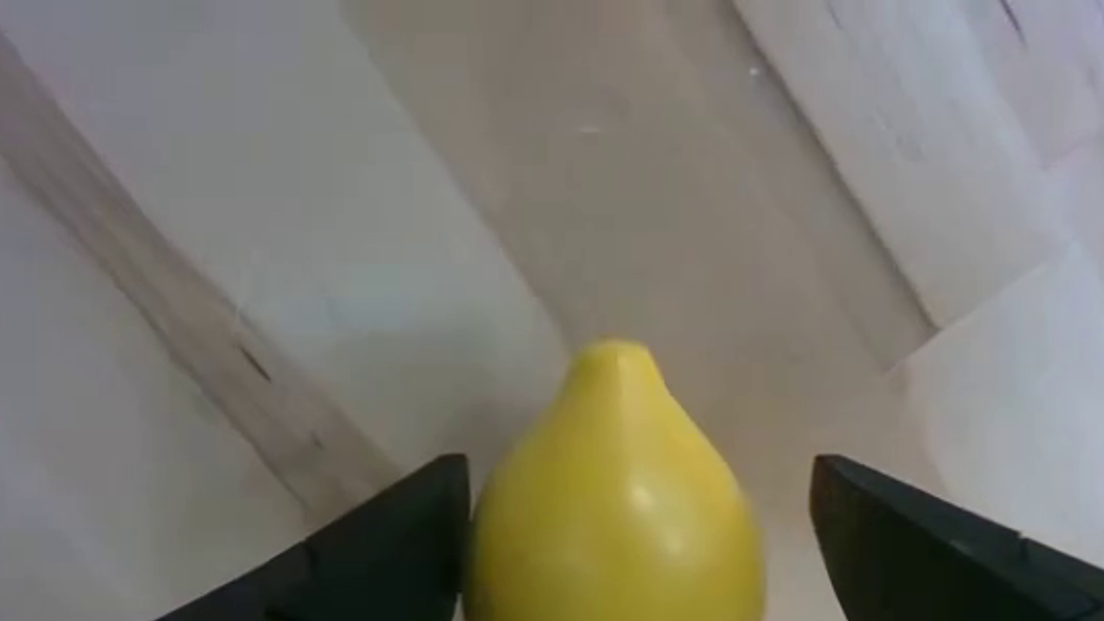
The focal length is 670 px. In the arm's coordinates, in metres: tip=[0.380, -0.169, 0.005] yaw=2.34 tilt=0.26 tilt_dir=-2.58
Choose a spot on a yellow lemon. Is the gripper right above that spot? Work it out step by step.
Yellow lemon: at (618, 568)
Going straight down, the gripper lands at: (660, 482)
Offset right in the image ≈ -0.010 m
Offset up in the image ≈ -0.004 m
Image right, in the arm's axes = (cos(yaw), sin(yaw)) = (cos(2.34), sin(2.34)) = (-0.696, 0.718)
Image up, in the arm's axes = (-sin(yaw), cos(yaw)) = (-0.718, -0.696)
Move = offset right · image right + offset up · image up = -0.010 · (-0.696, 0.718) + (-0.004) · (-0.718, -0.696) = (0.010, -0.004) m
Goal = tip + move = (0.380, -0.169) + (0.010, -0.004) = (0.390, -0.173) m
Length of the move = √(0.010² + (-0.004)²) = 0.011 m
Lined up (within 0.02 m)? 0.011 < 0.02, so yes
